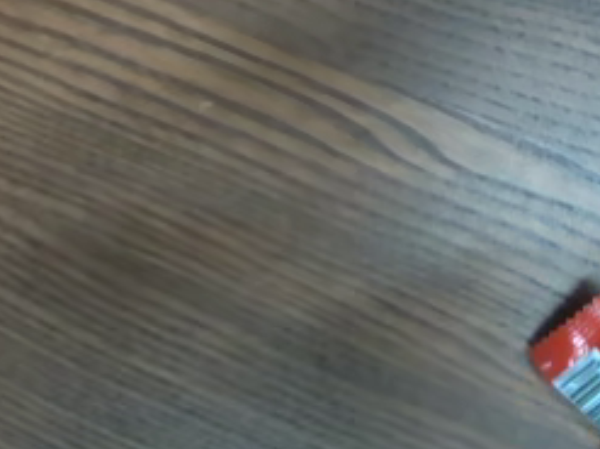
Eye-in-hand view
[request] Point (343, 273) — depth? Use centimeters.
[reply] 22.4 centimeters, roughly.
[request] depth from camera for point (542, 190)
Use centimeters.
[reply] Estimated at 21.7 centimeters.
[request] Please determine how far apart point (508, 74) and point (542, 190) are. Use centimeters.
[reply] Best guess: 3.4 centimeters.
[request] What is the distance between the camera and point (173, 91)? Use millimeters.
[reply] Maybe 227 millimeters.
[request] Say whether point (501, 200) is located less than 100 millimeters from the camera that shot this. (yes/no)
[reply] no
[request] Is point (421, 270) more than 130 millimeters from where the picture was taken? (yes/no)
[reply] yes
